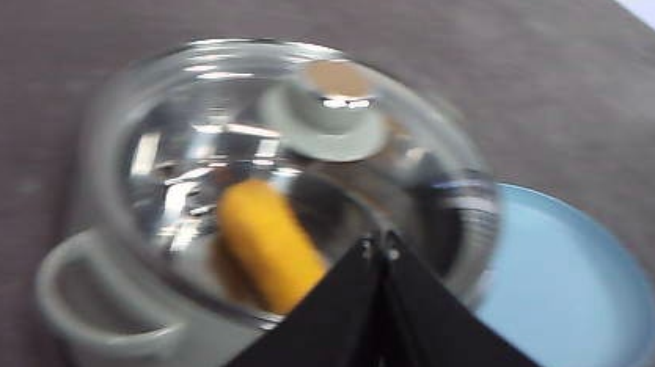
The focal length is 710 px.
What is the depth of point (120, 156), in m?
0.371
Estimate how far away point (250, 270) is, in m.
0.451
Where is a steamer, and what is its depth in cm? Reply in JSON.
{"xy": [179, 157], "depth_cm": 45.6}
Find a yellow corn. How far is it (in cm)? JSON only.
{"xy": [269, 242], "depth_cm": 44.5}
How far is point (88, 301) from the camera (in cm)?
32.3
